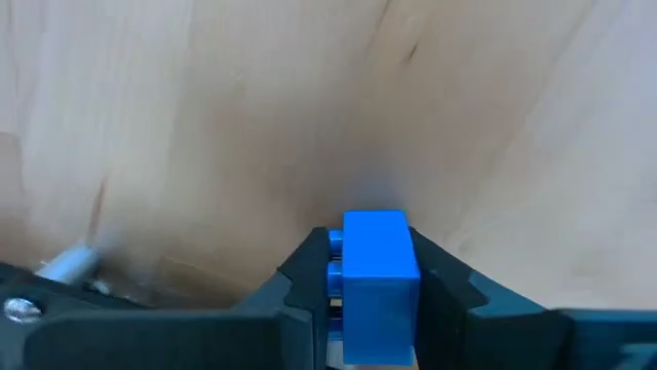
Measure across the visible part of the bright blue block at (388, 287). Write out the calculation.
True span ≈ 1.7 cm
Edges: (343, 287), (418, 287)
Span in pixels = 418 - 343 = 75 px
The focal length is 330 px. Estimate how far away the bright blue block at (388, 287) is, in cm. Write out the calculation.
Distance = focal length · true span / span in pixels = 330 · 1.7 / 75 = 7.5 cm
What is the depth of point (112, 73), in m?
0.092
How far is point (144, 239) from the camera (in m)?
0.116
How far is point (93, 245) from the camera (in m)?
0.118
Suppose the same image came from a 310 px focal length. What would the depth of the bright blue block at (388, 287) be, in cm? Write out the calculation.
Distance = focal length · true span / span in pixels = 310 · 1.7 / 75 = 7.0 cm
